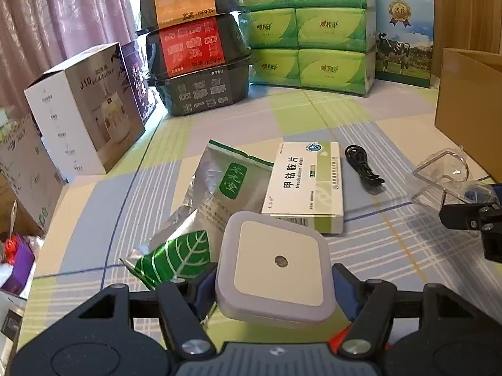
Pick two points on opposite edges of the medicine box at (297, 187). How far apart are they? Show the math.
Real size: about 7.2 cm
Edge pixels: (267, 187), (342, 187)
Apparent size = 342 - 267 = 75 px
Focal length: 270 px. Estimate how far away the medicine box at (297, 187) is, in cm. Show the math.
Distance from the camera = focal length * real size / apparent size = 270 * 7.2 / 75 = 25.9 cm
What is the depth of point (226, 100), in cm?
48.7
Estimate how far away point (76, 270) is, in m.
0.24
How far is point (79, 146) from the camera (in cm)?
33.9
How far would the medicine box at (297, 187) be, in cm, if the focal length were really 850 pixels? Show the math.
Distance from the camera = focal length * real size / apparent size = 850 * 7.2 / 75 = 81.6 cm
